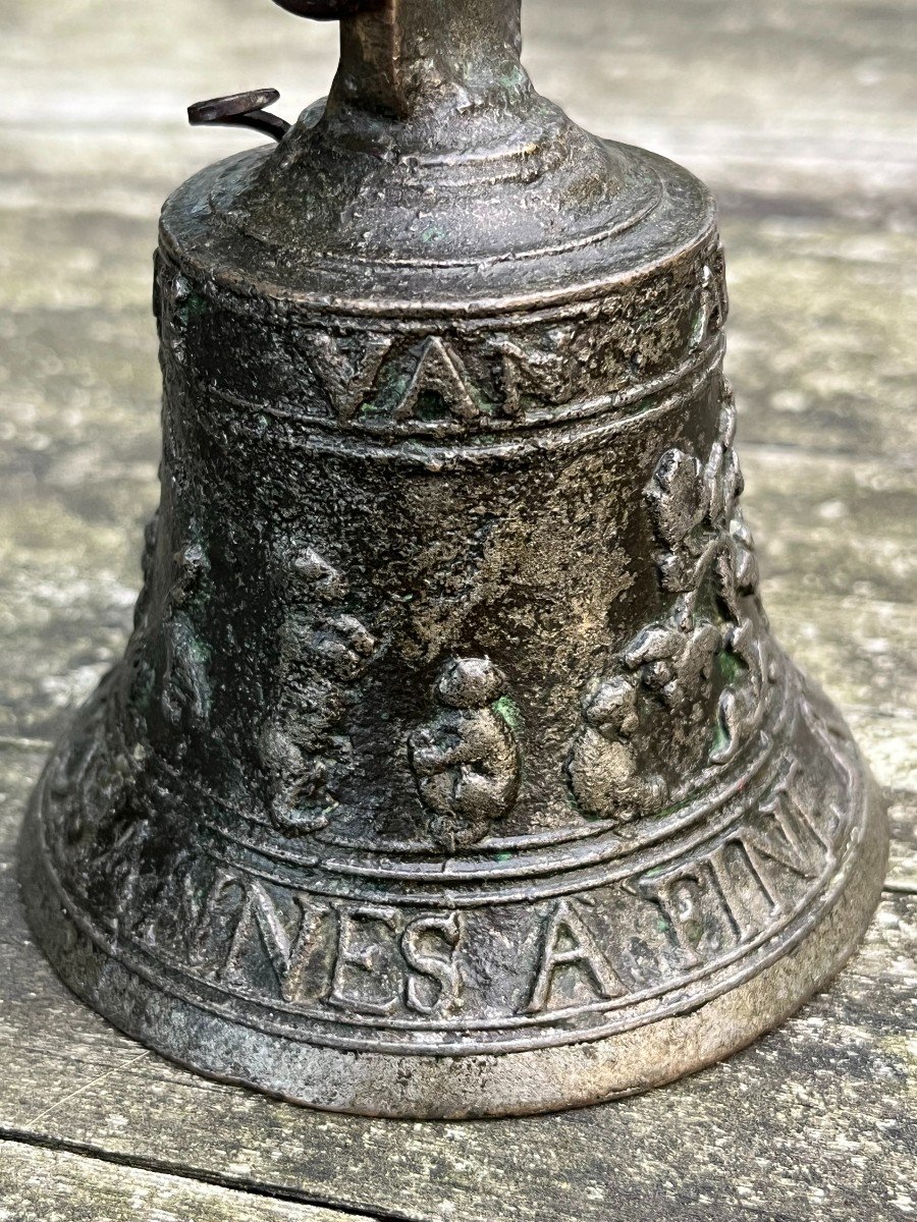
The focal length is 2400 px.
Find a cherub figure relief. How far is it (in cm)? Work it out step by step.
Location: (466, 756)
Opposite edges: (461, 845), (471, 658)
Size in the image = sqrt((471 - 461)^2 + (845 - 658)^2) = 187 px
Actual size: about 1.7 cm
Distance from the camera = focal length * actual size / size in the image = 2400 * 1.7 / 187 = 21.8 cm
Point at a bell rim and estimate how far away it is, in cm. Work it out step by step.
Location: (466, 1069)
Opposite edges: (87, 1002), (832, 978)
Size in the image = sqrt((832 - 87)^2 + (1002 - 978)^2) = 745 px
Actual size: about 6.7 cm
Distance from the camera = focal length * actual size / size in the image = 2400 * 6.7 / 745 = 21.6 cm
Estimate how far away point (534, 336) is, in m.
0.200
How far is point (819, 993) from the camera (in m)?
0.225
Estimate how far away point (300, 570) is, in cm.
20.9
